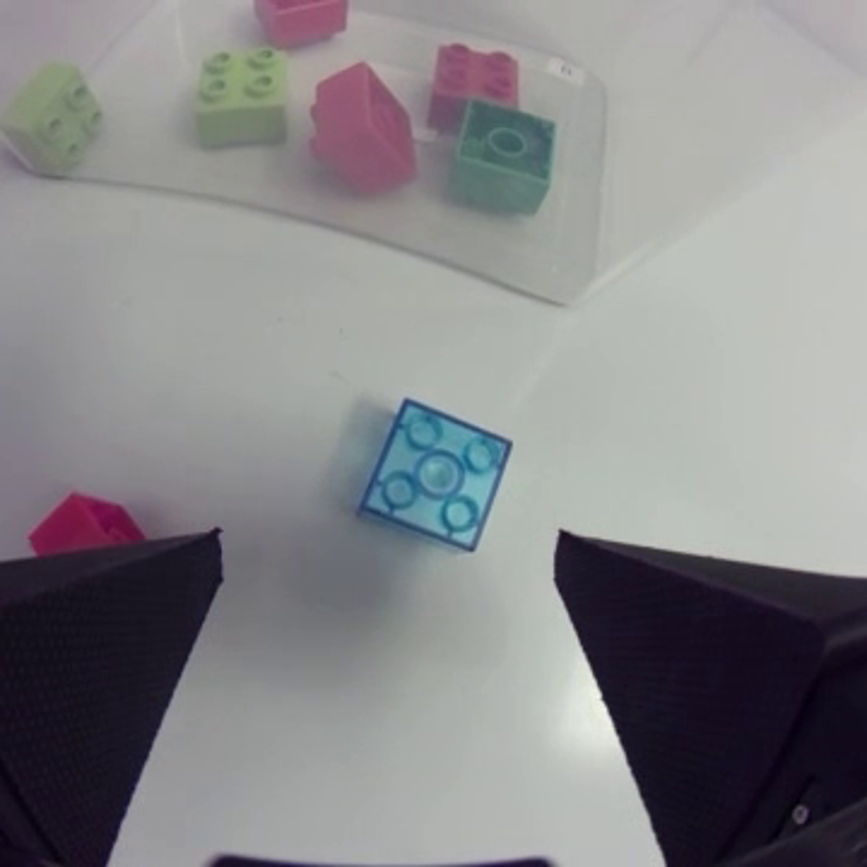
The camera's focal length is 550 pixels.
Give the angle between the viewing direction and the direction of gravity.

16 deg

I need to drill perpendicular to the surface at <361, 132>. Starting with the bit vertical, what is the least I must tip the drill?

84 deg

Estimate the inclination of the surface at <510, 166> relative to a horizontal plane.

85 deg

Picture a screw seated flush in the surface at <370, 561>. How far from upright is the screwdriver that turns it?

0 deg

